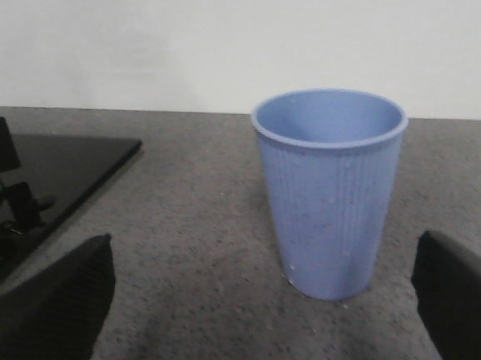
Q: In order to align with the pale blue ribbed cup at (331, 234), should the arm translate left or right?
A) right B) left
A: A
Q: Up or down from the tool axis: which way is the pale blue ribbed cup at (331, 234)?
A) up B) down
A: B
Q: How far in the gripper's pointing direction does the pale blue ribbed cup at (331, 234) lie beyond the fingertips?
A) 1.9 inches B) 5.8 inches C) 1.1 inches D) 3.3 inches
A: D
